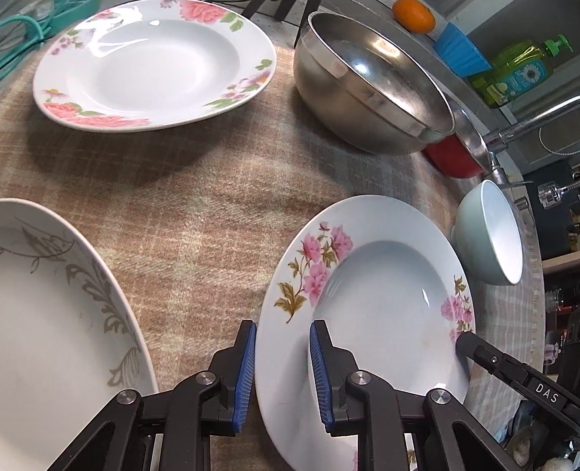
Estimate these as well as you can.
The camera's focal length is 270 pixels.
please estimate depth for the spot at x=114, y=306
Seen from the camera, the spot at x=114, y=306 lies at a depth of 9.4 centimeters.
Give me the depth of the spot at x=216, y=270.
The distance between the lens and the spot at x=216, y=270 is 13.9 centimeters.
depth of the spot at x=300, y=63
The spot at x=300, y=63 has a depth from the camera of 15.8 centimeters.
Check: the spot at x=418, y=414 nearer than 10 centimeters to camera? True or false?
true
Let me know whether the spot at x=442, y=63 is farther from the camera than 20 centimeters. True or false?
true
